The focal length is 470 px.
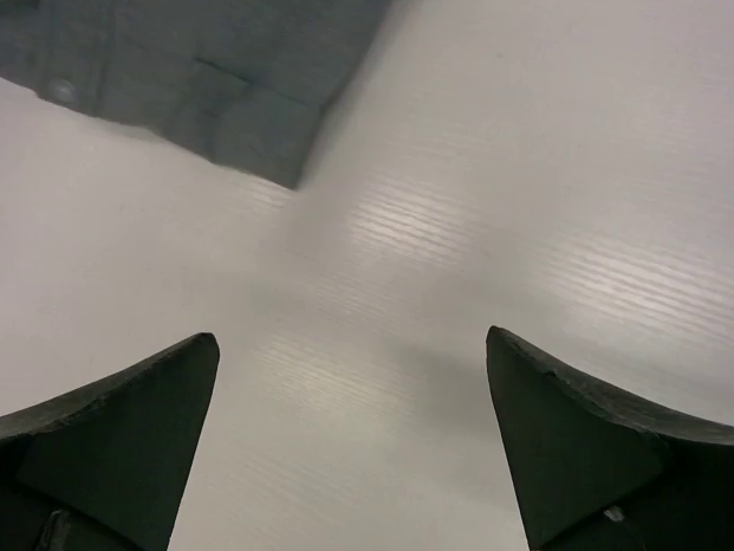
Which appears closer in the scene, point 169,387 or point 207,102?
point 169,387

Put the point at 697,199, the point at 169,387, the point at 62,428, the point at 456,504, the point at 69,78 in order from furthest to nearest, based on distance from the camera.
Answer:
the point at 69,78 → the point at 456,504 → the point at 697,199 → the point at 169,387 → the point at 62,428

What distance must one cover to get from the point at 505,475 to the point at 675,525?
0.659ft

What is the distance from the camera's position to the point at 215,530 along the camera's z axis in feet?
1.00

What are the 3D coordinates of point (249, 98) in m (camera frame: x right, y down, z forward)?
(-0.069, -0.104, 0.274)

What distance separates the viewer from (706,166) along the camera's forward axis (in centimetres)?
21.4

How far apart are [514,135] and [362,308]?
0.12 meters

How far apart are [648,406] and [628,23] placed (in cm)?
21.4

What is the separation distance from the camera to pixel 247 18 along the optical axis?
272mm

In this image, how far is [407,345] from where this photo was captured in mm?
261

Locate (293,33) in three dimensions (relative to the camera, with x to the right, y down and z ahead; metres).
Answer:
(-0.042, -0.139, 0.268)

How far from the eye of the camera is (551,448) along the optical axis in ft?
0.32

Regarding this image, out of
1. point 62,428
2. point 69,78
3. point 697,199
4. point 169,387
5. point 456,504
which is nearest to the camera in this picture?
point 62,428

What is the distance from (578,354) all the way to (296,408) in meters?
0.16

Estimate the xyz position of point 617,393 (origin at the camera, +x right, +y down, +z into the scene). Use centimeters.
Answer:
(5.0, 2.3, 9.2)

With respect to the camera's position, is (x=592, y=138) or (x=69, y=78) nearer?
(x=592, y=138)

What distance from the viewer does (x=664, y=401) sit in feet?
0.72

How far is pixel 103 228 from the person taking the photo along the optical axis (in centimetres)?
33.0

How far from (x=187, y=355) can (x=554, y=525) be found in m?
0.10

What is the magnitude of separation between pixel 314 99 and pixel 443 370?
6.69 inches

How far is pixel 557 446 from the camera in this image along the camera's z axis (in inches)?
3.73

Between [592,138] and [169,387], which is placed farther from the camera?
[592,138]

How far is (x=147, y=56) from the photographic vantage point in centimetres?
28.8
